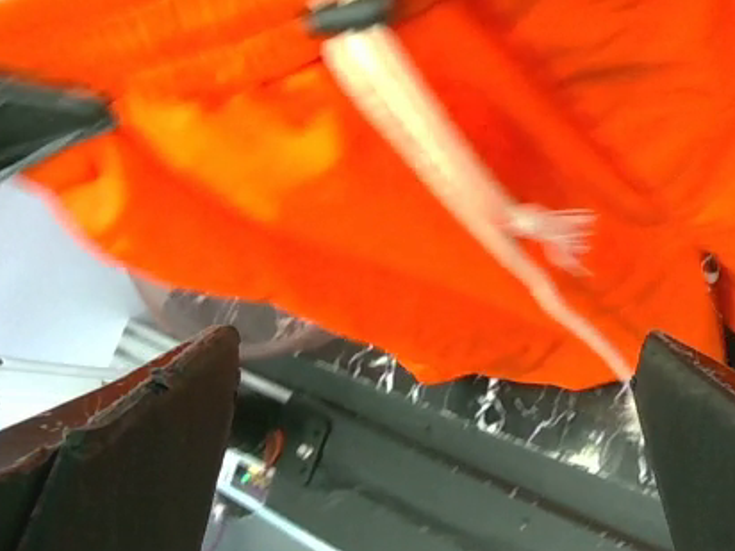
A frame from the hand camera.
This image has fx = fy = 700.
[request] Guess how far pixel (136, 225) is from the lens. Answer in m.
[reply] 0.282 m
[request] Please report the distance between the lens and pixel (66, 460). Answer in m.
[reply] 0.087 m
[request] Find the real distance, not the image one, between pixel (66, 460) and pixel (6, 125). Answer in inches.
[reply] 7.8 in
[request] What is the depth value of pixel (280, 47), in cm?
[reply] 20.1 cm
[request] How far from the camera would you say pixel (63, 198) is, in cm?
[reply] 28.8 cm
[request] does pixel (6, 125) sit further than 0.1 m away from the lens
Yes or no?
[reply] yes
